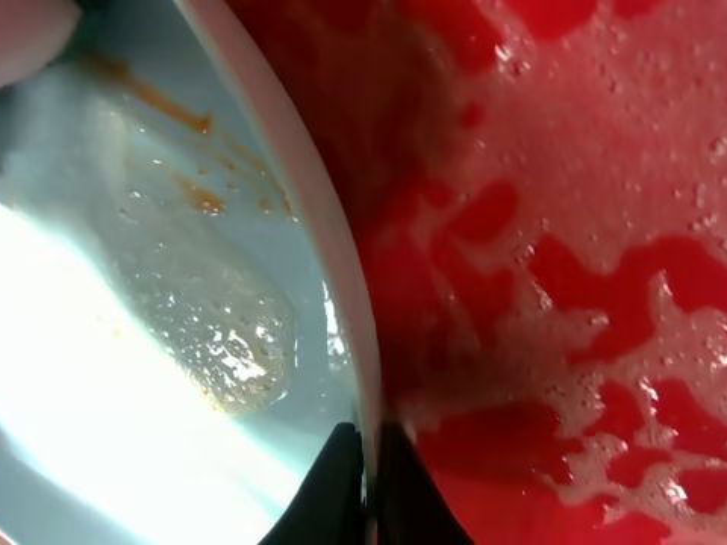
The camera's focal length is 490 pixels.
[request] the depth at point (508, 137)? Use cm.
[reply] 6.6 cm.
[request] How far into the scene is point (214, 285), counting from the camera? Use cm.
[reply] 10.1 cm.
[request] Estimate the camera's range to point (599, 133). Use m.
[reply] 0.061 m.
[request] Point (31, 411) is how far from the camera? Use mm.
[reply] 152 mm.
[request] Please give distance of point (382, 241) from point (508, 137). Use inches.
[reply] 1.0 in.
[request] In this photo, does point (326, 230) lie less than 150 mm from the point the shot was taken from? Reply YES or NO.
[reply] YES.
